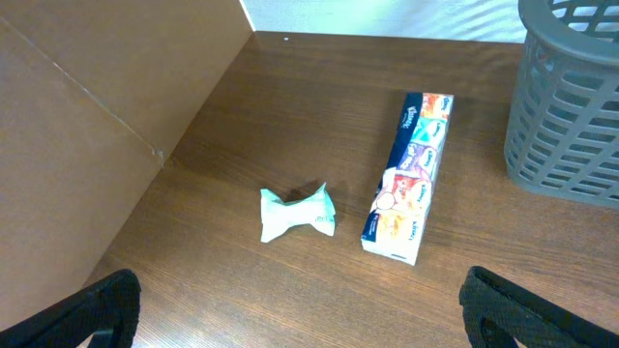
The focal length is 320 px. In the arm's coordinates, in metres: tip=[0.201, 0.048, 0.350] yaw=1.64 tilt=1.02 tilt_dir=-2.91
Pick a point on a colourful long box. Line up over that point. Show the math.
Colourful long box: pixel (392, 235)
Where the gripper would land: (380, 345)
Error right in the picture ≈ 0.031 m
Error up in the picture ≈ 0.123 m
Picture right, in the arm's axes = (cos(yaw), sin(yaw)) = (cos(1.64), sin(1.64)) = (-0.069, 0.998)
Picture up, in the arm's axes = (-sin(yaw), cos(yaw)) = (-0.998, -0.069)
Move = error right · picture right + error up · picture up = 0.031 · (-0.069, 0.998) + 0.123 · (-0.998, -0.069) = (-0.125, 0.022) m
Target = tip + move = (0.201, 0.048) + (-0.125, 0.022) = (0.076, 0.070) m
Length of the move = √((-0.125)² + 0.022²) = 0.127 m
Lined up before the move (within 0.02 m)? 0.127 ≥ 0.02, so no
